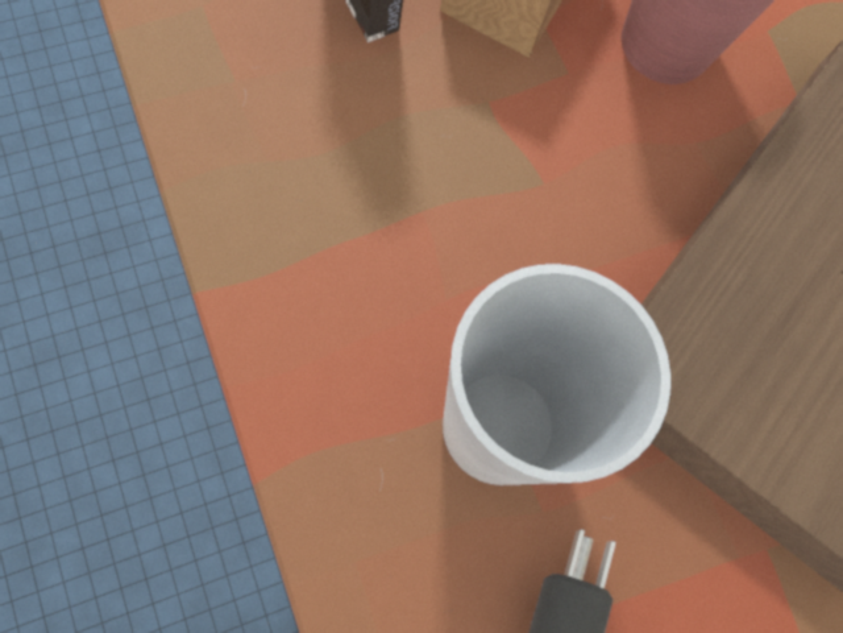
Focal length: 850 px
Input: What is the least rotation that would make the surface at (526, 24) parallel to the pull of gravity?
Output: ~0 degrees
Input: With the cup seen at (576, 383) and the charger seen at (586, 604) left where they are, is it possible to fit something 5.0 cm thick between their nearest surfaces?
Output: no
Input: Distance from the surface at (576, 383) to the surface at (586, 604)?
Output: ~8.1 cm
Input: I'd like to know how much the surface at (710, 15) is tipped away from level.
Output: ~83 degrees
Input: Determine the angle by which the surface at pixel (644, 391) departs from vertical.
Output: ~6 degrees
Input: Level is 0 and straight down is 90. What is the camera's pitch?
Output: ~72 degrees
